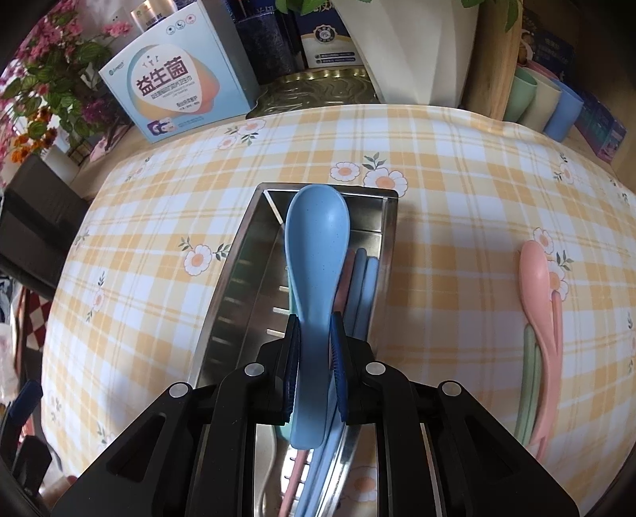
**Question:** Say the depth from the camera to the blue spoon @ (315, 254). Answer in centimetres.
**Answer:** ~13.2 centimetres

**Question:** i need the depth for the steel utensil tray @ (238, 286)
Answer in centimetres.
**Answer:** ~15.0 centimetres

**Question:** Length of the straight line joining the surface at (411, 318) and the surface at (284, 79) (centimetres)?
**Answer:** ~48.7 centimetres

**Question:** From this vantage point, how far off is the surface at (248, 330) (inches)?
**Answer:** ~6.4 inches

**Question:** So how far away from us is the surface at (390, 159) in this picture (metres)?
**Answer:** ~0.210 metres

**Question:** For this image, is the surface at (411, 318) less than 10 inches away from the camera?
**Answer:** yes

